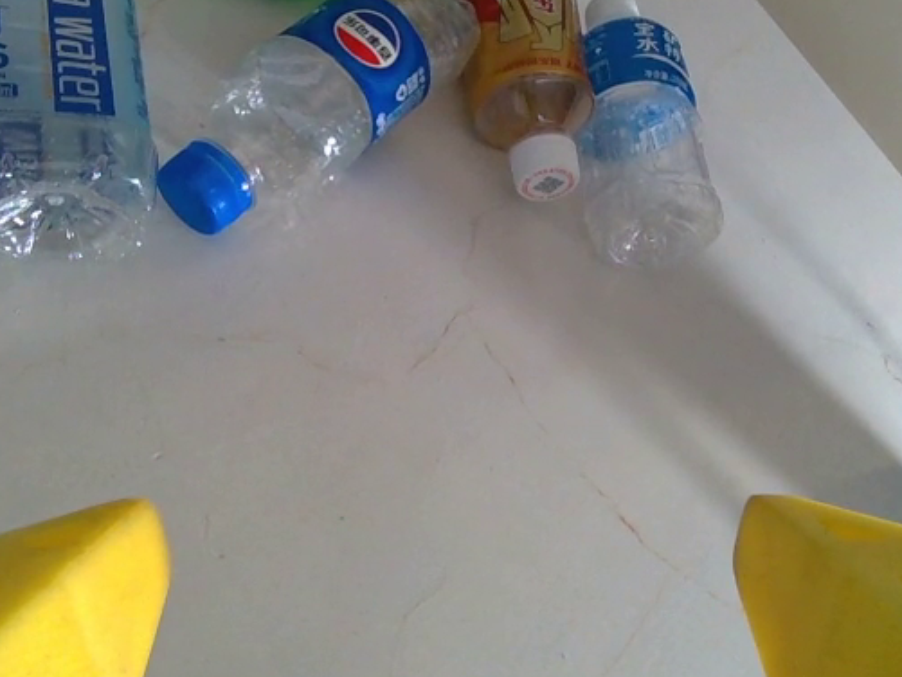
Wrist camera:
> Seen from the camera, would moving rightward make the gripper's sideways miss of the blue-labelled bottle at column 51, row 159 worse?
yes
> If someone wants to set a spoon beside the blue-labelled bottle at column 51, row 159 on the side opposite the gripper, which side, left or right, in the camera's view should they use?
left
